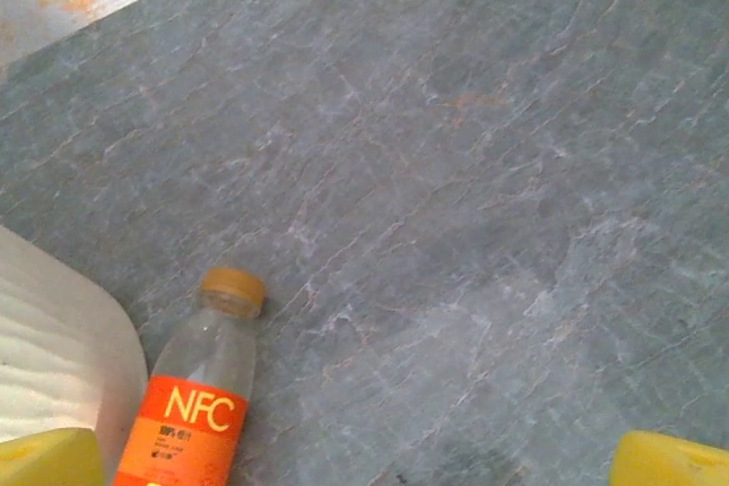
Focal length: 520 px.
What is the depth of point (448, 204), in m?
0.350
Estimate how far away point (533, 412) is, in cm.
29.4
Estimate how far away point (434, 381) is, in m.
0.310
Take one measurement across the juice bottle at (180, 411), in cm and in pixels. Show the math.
Actual span ≈ 5.4 cm
Edge pixels: (145, 398), (239, 433)
Apparent span = √((239 − 145)² + (433 − 398)²) = 100 px
